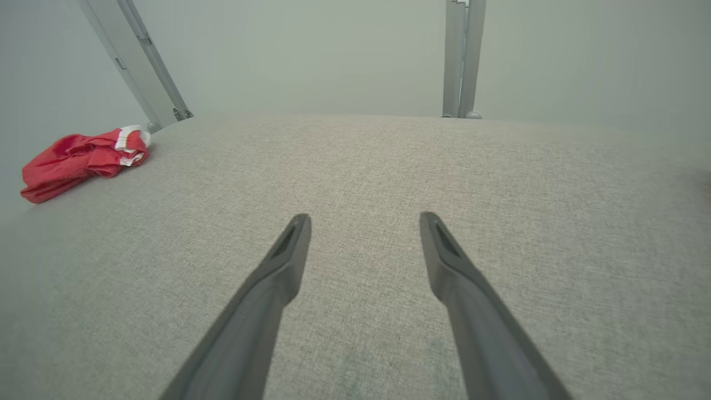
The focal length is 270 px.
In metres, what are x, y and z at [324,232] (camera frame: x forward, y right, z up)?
(0.218, -0.025, -0.025)

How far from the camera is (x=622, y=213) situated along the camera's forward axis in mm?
191

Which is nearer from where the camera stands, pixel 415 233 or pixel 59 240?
pixel 415 233

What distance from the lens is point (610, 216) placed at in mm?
190

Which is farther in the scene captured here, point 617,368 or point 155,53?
point 155,53

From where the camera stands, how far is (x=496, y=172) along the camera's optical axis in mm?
244

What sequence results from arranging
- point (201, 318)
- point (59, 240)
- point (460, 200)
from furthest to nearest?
1. point (59, 240)
2. point (460, 200)
3. point (201, 318)

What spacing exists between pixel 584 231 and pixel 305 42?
26.34 inches

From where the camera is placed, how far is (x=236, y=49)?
0.731 m

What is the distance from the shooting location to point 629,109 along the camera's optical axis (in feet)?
1.573

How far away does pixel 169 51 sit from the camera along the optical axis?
0.828 metres

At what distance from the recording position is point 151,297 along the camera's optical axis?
199 millimetres

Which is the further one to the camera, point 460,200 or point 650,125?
point 650,125

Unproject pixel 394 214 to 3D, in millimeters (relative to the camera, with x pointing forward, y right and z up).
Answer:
(223, 31, -11)

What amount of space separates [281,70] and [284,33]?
0.302 ft

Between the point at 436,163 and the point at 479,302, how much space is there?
0.213 meters

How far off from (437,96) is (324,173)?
1.430ft

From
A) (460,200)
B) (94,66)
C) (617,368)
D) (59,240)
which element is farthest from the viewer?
(94,66)

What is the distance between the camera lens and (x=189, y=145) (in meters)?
0.420

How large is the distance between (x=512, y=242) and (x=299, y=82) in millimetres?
683

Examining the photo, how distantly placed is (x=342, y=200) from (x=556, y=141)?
0.731ft

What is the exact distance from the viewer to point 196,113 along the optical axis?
96.2cm

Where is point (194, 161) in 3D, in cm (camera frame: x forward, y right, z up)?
(36.3, -21.5, 5.3)
